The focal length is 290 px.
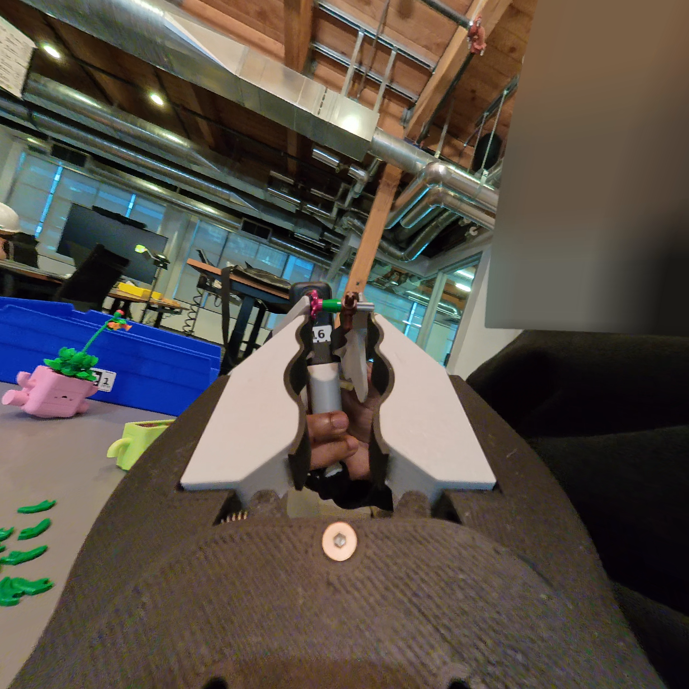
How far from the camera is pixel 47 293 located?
216.7 cm

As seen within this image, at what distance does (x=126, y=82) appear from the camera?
11.712ft

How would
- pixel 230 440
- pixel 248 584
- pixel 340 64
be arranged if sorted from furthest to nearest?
pixel 340 64 > pixel 230 440 > pixel 248 584

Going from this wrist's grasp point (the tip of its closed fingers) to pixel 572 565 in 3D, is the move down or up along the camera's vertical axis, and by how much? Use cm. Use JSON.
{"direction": "down", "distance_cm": 5.3}

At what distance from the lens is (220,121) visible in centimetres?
400.2

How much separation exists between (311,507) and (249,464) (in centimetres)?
30.3

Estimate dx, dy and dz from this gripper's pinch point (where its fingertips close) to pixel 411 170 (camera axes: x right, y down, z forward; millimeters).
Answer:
(626, -1600, 2538)

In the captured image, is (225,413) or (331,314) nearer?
(225,413)

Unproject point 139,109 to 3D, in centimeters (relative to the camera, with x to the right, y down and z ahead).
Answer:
(-301.3, -344.6, 424.7)

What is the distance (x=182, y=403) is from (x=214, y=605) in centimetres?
47.3

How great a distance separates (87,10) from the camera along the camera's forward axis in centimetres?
207.9

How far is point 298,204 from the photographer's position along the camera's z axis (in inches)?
178.10

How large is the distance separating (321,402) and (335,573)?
18.5cm

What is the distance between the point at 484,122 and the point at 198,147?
153.97 inches

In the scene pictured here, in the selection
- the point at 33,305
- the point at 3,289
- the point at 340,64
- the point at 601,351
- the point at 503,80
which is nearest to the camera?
the point at 601,351

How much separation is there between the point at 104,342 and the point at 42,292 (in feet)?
8.403

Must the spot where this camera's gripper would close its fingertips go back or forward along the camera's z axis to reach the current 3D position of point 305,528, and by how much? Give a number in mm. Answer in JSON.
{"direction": "back", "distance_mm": 101}

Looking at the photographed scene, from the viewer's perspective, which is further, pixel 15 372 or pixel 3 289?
pixel 3 289

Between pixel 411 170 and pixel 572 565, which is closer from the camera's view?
pixel 572 565

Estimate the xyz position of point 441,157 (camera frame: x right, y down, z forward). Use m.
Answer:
(1.016, -1.967, 3.038)

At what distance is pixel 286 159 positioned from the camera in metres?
4.205

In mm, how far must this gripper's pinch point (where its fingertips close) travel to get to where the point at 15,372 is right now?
493

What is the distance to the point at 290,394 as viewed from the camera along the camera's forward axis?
3.39 inches

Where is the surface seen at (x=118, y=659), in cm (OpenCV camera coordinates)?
(-3.0, 4.2, 3.8)

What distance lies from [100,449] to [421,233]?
4098mm

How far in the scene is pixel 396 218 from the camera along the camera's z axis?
3.225 metres

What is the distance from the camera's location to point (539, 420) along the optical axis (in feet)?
0.773
